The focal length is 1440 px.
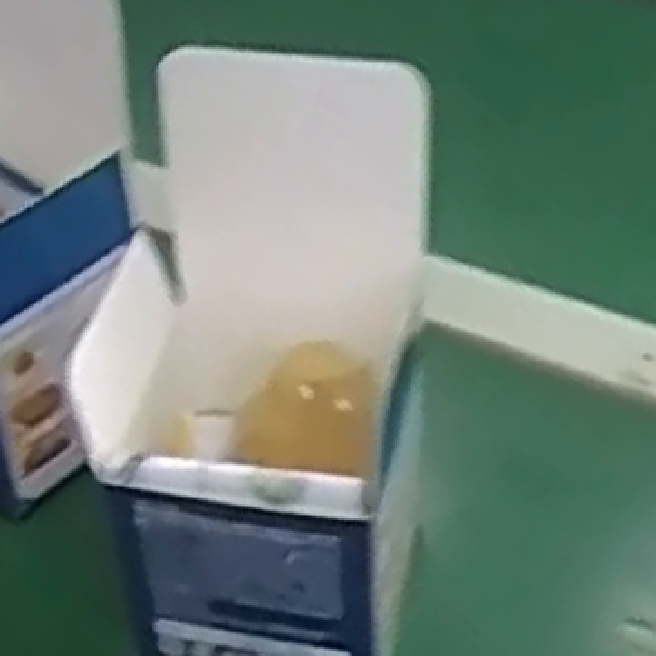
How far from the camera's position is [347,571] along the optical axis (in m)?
0.422

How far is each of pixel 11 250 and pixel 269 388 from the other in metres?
0.098

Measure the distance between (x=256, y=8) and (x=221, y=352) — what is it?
59.8 centimetres

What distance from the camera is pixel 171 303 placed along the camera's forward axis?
1.536 ft

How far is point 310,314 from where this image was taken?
0.442 m

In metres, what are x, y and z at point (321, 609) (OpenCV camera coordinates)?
(-0.002, 0.085, 0.435)

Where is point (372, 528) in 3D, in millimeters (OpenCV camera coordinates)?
(13, 58, 418)

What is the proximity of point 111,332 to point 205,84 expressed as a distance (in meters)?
0.078

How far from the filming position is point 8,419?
501mm

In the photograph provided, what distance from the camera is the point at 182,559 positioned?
0.434m

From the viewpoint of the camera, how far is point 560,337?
57.3 cm

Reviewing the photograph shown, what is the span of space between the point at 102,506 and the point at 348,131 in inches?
6.32

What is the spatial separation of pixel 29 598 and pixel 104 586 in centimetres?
2.7

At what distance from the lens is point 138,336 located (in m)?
0.442

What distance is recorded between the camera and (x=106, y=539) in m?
0.477

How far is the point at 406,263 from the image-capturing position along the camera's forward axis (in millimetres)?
428

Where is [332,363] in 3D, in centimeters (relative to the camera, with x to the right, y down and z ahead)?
(0.1, 1.1, 44.1)
